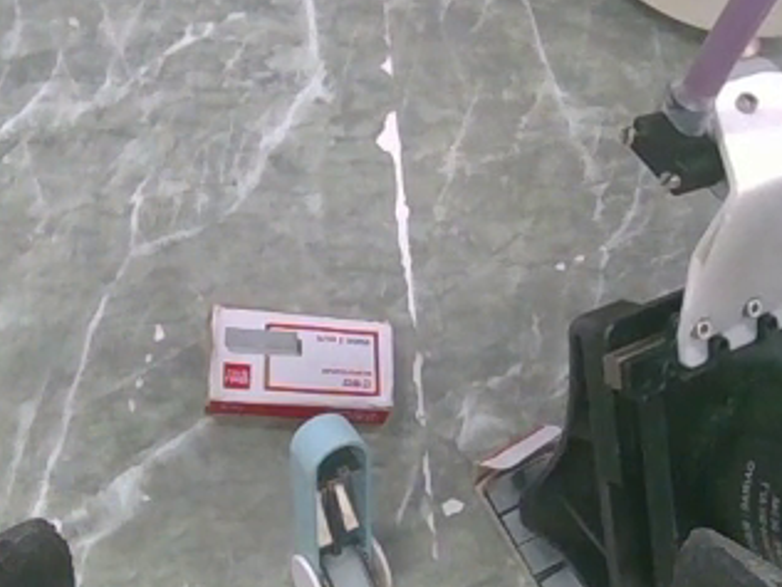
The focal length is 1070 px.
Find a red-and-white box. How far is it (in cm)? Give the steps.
Pixel: (300, 365)
Edges: (208, 358), (391, 371)
Span in pixels = sqrt((391 - 208)**2 + (371 - 358)**2) = 183 px
Actual span ~ 6.8 cm
Distance from the camera = focal length * actual span / span in pixels = 1070 * 6.8 / 183 = 39.8 cm
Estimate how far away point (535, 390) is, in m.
0.44
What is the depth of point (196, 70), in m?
0.44
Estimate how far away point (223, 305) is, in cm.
41.3
